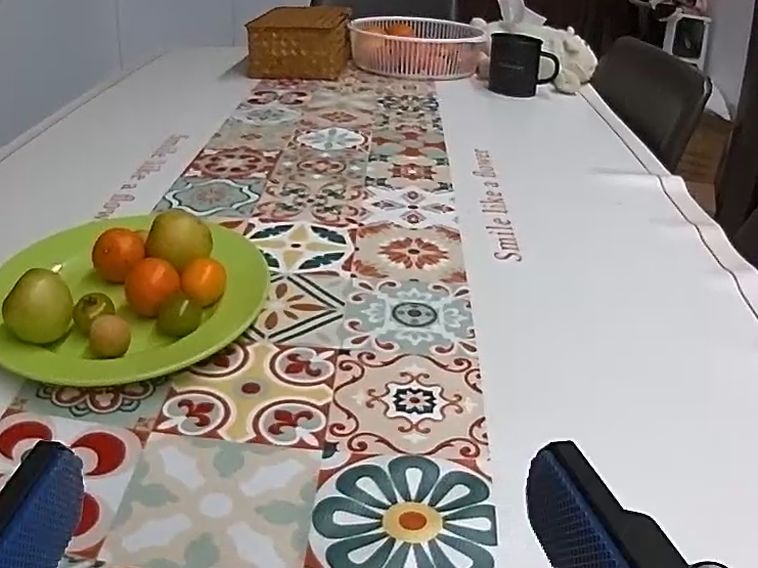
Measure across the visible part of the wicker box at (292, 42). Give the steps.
Actual span ≈ 16.6 cm
Edges: (248, 41), (347, 44)
Apparent span = sqrt((347 - 248)^2 + (44 - 41)^2) = 99 px
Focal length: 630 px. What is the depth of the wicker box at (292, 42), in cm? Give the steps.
Depth = focal length * actual span / apparent span = 630 * 16.6 / 99 = 105.6 cm
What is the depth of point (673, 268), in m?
0.496
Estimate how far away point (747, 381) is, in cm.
36.3
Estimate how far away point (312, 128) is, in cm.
80.0
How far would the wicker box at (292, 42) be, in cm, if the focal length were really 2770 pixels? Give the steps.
Depth = focal length * actual span / apparent span = 2770 * 16.6 / 99 = 464.5 cm
